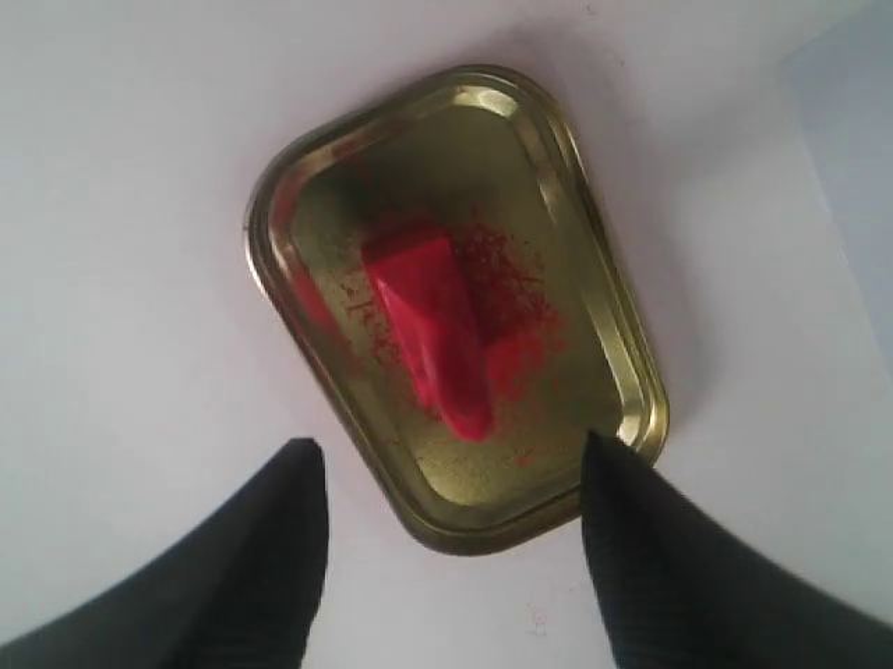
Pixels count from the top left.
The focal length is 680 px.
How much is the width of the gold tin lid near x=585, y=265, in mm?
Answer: It's about 85mm across.
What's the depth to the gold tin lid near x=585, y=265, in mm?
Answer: It's 186mm away.
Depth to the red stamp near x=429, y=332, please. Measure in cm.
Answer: Roughly 14.7cm from the viewpoint.
